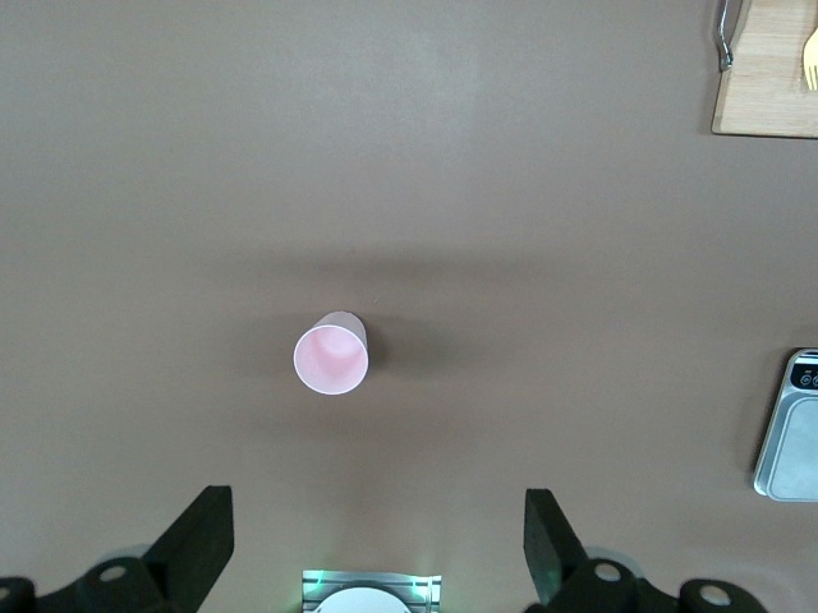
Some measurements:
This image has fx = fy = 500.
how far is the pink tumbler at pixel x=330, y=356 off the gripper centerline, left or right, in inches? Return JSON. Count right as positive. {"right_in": -3.3}
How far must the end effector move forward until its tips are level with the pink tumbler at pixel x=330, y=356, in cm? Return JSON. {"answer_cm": 40.0}
